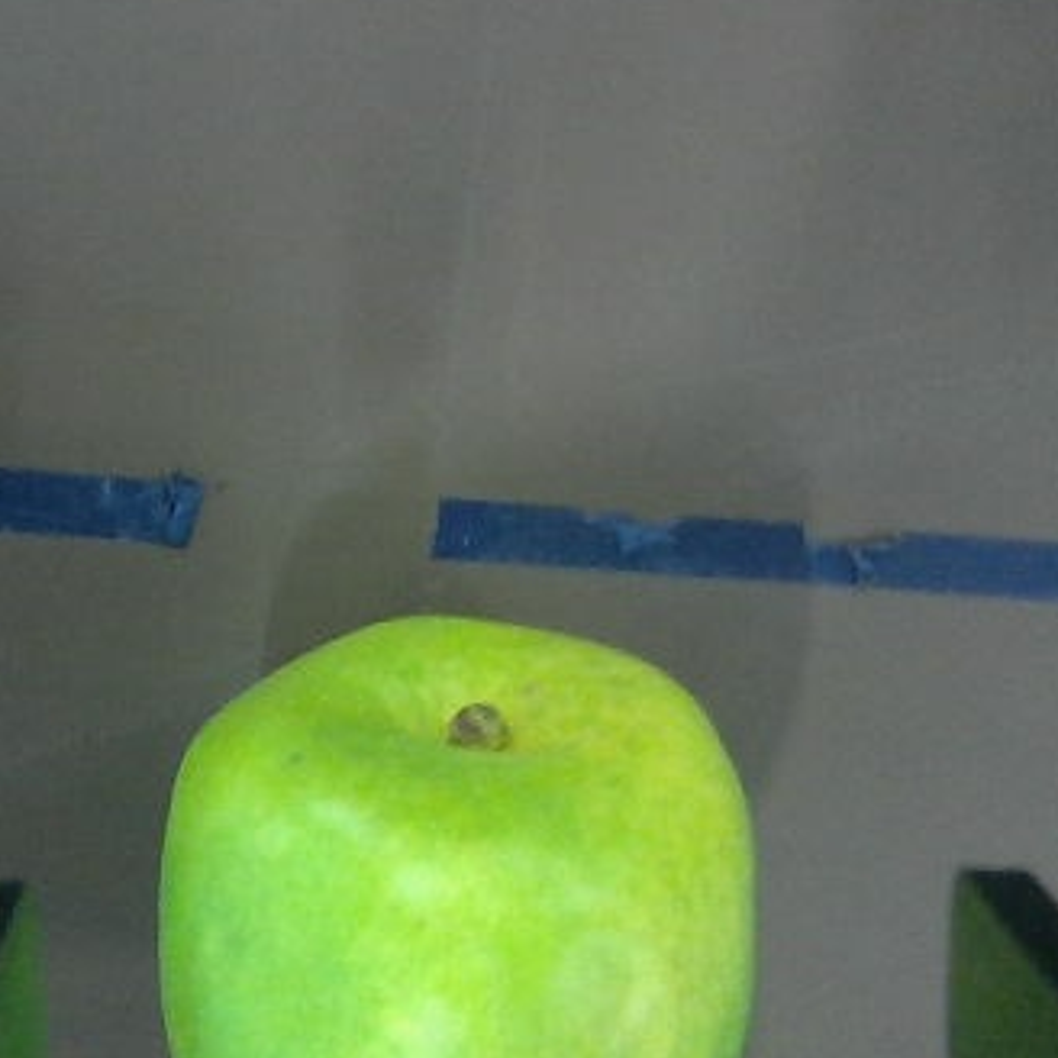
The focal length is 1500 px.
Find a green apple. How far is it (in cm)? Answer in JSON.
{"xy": [456, 898], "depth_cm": 17.0}
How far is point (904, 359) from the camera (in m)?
0.231
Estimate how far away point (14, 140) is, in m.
0.214
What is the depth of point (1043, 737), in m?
0.246
